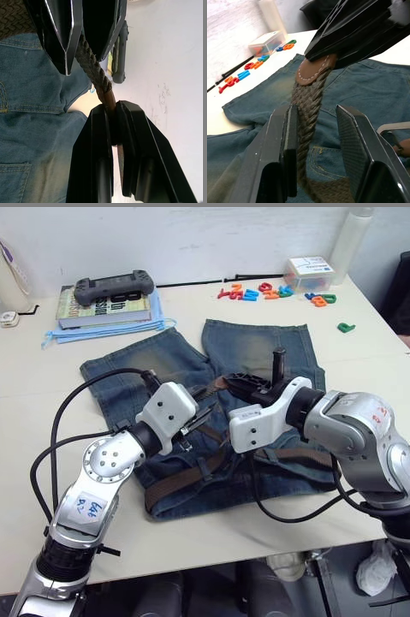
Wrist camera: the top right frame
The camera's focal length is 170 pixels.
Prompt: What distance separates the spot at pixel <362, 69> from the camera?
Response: about 36.6cm

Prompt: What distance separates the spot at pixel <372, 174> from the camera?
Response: about 6.0cm

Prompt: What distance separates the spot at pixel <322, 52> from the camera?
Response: about 9.8cm

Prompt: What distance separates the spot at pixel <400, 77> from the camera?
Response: about 29.9cm

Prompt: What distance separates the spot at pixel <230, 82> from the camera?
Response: about 59.3cm

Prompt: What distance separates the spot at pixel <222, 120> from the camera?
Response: about 41.2cm

